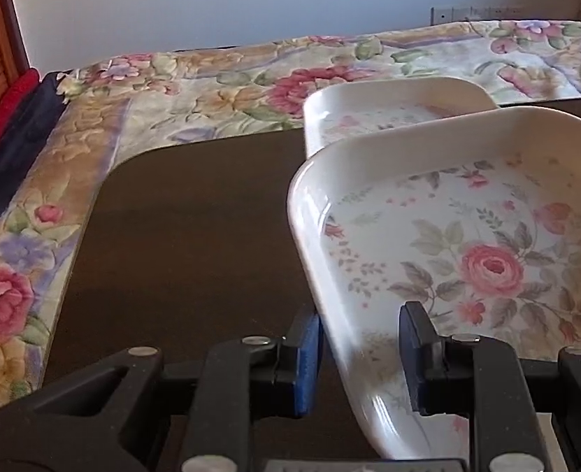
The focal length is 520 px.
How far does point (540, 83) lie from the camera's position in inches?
39.42

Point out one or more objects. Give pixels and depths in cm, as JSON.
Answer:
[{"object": "dark table", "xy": [194, 256], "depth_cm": 30.5}, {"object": "floral blanket", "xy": [236, 82], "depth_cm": 115.1}]

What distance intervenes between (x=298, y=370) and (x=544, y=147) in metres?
0.165

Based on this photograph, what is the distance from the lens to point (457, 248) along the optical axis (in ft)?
0.605

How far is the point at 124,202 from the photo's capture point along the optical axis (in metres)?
0.355

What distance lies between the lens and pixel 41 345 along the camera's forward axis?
572mm

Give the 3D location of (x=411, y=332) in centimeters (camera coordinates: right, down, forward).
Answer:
(2.8, 2.3, 12.1)

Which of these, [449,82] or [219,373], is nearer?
[219,373]

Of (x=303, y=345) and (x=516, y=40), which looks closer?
(x=303, y=345)

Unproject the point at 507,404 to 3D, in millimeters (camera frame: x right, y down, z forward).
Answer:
(33, 27, 73)

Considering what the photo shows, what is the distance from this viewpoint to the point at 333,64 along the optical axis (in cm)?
116.1

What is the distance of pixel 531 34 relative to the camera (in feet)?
3.918

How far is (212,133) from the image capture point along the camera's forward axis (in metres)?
0.952

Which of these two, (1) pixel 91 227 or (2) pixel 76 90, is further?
(2) pixel 76 90

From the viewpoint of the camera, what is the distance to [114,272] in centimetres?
30.1

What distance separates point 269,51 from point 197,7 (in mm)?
825

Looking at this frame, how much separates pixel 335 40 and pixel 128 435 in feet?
4.272

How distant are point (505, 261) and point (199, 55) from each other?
4.102 feet
